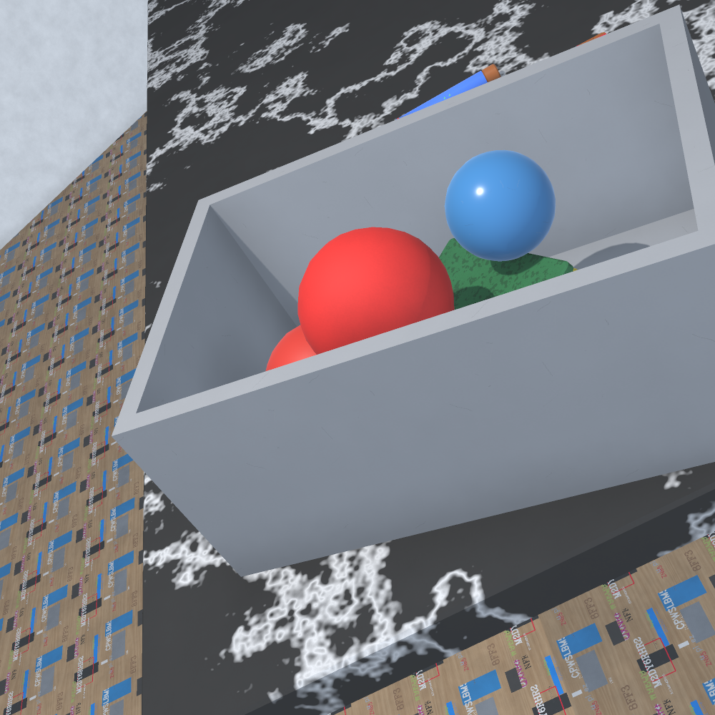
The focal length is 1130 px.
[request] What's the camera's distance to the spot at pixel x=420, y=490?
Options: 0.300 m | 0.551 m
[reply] 0.551 m
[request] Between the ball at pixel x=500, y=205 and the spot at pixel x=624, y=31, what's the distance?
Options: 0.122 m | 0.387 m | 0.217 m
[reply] 0.122 m
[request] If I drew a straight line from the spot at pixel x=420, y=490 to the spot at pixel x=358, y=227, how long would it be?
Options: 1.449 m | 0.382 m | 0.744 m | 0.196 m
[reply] 0.196 m
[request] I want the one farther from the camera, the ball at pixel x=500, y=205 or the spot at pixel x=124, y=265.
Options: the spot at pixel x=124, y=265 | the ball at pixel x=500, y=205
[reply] the spot at pixel x=124, y=265
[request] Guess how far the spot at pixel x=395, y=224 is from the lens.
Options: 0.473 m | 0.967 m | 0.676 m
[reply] 0.676 m
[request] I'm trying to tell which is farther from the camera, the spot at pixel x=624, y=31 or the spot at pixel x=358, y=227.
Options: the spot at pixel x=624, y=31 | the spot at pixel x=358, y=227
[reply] the spot at pixel x=358, y=227
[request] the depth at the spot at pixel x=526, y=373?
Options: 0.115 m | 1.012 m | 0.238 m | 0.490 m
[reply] 0.490 m
